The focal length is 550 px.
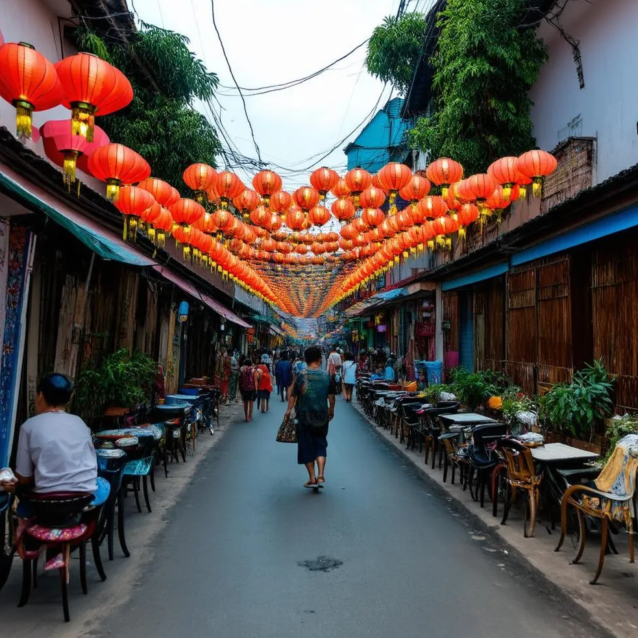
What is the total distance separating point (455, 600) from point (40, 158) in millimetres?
6562

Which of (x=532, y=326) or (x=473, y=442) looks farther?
(x=532, y=326)

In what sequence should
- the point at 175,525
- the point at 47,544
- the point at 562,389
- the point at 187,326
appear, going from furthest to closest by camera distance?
the point at 187,326 → the point at 562,389 → the point at 175,525 → the point at 47,544

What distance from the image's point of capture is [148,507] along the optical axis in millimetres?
7441

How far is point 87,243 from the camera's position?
20.7 feet

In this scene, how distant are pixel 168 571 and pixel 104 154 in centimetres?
549

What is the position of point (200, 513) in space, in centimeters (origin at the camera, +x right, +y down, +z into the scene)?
(-160, 264, 745)

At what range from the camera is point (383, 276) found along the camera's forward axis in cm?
3670

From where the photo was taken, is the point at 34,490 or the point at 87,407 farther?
the point at 87,407

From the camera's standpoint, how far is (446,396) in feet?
40.6

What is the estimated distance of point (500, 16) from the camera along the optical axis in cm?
1333

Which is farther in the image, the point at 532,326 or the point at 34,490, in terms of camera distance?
the point at 532,326

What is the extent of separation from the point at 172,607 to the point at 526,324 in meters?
9.17

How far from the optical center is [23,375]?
6.93 m

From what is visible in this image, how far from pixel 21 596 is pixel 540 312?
9.44 meters

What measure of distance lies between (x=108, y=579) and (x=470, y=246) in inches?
588

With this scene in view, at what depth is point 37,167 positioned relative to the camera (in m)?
6.76

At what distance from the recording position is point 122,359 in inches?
369

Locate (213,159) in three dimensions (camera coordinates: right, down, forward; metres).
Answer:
(-3.12, -4.74, 16.22)

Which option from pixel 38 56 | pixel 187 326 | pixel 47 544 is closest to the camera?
pixel 47 544

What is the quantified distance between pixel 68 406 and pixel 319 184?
6136mm

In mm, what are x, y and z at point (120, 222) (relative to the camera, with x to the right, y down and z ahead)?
(-3663, -1774, 10117)

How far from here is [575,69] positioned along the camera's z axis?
498 inches
